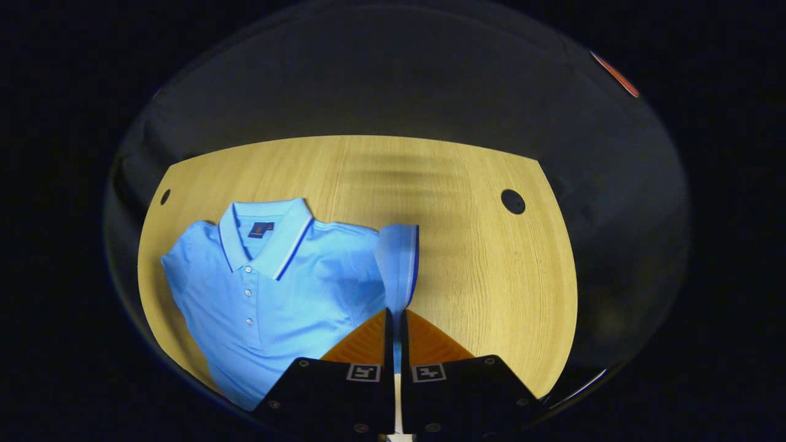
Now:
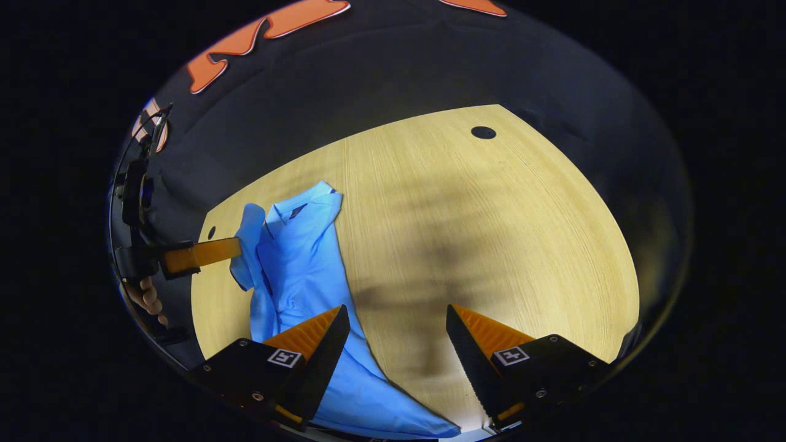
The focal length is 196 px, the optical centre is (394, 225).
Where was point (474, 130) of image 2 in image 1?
[504, 194]
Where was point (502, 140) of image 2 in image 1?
[527, 218]
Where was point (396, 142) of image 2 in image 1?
[412, 172]
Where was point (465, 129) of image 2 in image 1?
[495, 188]
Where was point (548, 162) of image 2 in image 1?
[556, 263]
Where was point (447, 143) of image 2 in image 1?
[471, 202]
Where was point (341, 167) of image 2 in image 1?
[331, 183]
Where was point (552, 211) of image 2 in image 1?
[534, 321]
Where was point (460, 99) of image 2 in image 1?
[504, 142]
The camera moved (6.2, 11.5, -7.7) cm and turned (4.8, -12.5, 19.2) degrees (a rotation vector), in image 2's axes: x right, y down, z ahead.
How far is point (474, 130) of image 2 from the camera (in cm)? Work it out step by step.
Same point in image 1: (504, 194)
Lens distortion: too large to triangulate
Depth by eye ≈ 34.7 cm
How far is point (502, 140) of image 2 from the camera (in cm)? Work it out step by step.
Same point in image 1: (527, 218)
Lens distortion: too large to triangulate
Depth by eye ≈ 31.2 cm
